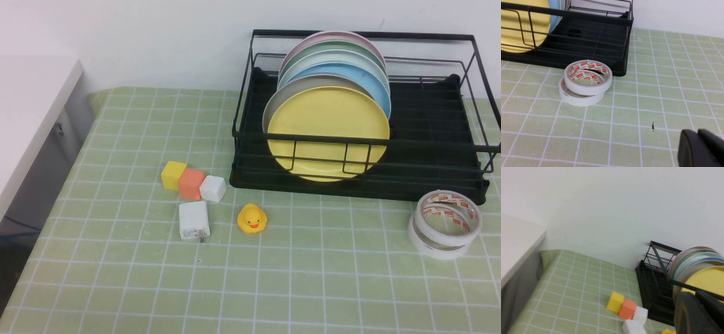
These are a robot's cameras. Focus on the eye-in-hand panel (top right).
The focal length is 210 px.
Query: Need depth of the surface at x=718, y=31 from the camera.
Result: 690mm
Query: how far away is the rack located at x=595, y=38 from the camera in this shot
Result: 559mm
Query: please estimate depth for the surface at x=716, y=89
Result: 483mm
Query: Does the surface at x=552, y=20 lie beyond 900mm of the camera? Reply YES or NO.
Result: NO
